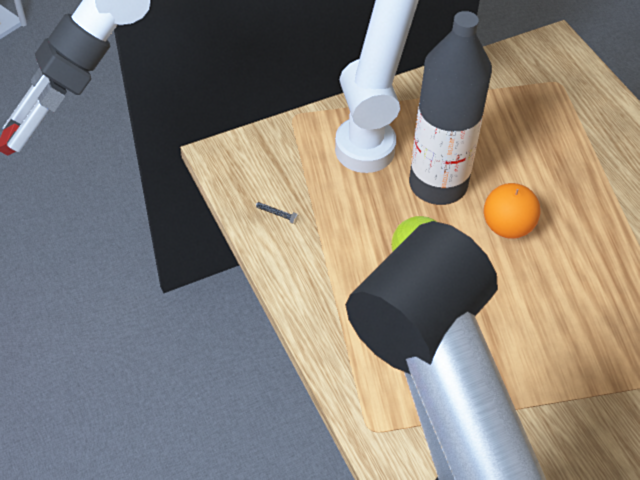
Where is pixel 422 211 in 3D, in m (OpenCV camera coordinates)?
(0.148, -0.041, 1.499)

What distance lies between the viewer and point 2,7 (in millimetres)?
2822

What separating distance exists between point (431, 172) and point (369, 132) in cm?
11.1

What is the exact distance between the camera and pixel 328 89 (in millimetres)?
2020

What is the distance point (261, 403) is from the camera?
2121mm

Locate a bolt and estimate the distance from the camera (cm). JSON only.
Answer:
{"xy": [278, 212], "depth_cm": 148.1}

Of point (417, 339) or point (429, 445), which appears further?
point (429, 445)

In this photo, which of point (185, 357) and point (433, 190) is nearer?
point (433, 190)

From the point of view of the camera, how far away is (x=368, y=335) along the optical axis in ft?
2.98

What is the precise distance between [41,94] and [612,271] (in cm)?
80.7

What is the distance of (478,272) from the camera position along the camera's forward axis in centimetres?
88.6

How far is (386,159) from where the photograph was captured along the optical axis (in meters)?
1.53

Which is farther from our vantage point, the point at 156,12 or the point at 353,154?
the point at 156,12

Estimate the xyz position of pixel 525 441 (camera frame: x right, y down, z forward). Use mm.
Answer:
(172, 169, 866)

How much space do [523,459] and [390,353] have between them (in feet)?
0.47

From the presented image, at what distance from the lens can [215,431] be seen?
2.08 meters

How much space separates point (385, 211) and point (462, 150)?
0.498ft

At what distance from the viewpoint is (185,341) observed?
86.88 inches
